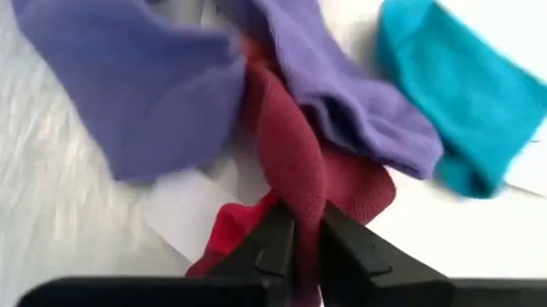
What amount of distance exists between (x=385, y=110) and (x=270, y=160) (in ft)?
0.254

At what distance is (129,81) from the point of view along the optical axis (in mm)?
146

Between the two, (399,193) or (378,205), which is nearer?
(378,205)

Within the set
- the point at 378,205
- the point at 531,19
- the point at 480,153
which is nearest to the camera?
the point at 378,205

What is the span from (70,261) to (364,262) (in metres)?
0.134

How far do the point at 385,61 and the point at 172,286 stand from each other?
179 mm

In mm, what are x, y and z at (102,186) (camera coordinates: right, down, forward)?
(-80, 15, 147)

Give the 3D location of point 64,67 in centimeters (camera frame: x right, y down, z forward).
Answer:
(-9.8, -4.0, 14.8)

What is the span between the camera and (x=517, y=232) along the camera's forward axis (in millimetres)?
171

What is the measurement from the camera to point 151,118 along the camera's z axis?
0.467ft

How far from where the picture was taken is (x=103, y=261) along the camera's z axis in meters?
0.139

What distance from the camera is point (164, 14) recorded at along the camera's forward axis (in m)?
0.174

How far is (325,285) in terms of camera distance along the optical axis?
0.089m

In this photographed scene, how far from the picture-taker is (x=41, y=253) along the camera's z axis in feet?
0.452

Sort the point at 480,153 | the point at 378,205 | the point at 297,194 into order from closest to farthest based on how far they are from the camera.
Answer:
the point at 297,194 → the point at 378,205 → the point at 480,153

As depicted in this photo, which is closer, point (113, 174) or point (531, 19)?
point (113, 174)

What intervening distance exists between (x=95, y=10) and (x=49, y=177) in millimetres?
78

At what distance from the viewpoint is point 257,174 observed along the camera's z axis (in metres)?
0.158

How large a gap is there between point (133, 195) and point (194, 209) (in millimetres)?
29

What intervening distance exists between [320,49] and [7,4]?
16.5cm

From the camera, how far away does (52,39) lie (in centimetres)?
14.3

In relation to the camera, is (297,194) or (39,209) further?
(39,209)

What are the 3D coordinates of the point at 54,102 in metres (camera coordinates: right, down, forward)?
(-0.108, -0.025, 0.155)
